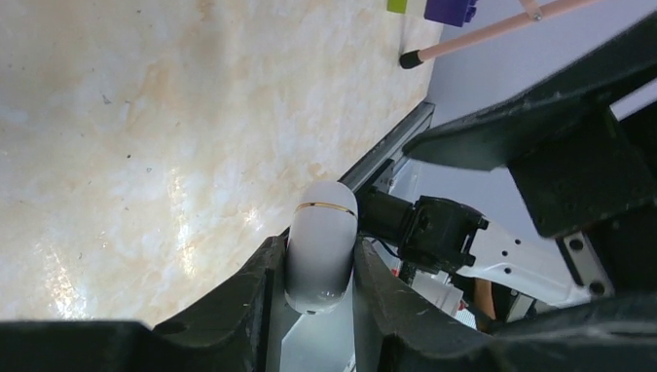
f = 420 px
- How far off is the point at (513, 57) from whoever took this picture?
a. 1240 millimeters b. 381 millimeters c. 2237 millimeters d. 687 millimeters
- d
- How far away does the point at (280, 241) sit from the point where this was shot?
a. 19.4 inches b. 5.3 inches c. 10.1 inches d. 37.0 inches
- b
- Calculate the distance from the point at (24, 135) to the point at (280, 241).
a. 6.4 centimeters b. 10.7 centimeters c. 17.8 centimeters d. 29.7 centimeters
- b
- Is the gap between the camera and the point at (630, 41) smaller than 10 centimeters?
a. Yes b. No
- b
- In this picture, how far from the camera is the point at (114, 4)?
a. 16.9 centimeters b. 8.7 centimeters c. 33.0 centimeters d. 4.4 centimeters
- a
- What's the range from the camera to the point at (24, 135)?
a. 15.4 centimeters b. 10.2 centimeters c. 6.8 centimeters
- a
